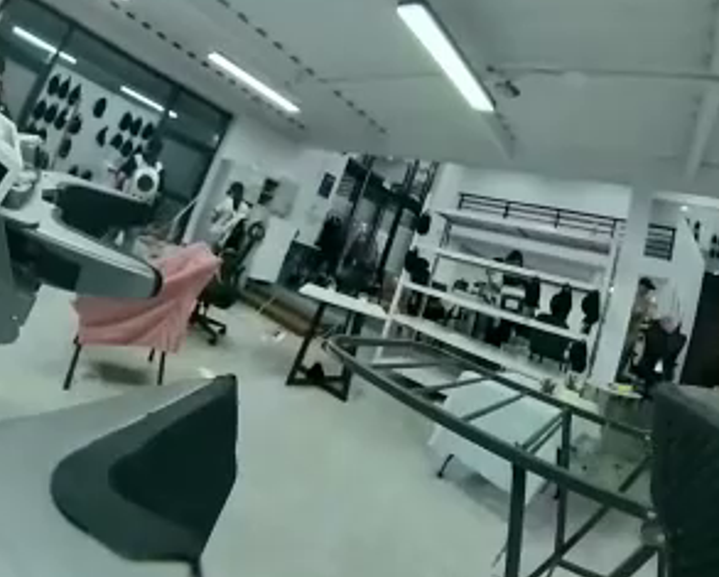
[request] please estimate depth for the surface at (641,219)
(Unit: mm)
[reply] The surface at (641,219) lies at roughly 2842 mm from the camera.
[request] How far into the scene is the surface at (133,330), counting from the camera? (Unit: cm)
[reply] The surface at (133,330) appears at a camera distance of 192.9 cm.
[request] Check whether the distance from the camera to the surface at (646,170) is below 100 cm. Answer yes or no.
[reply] no
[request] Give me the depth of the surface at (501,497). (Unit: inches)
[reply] The surface at (501,497) has a depth from the camera of 79.5 in.
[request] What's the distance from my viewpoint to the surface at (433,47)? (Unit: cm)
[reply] Measured from the camera, the surface at (433,47) is 196.8 cm away.
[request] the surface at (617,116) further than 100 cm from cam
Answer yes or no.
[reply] yes
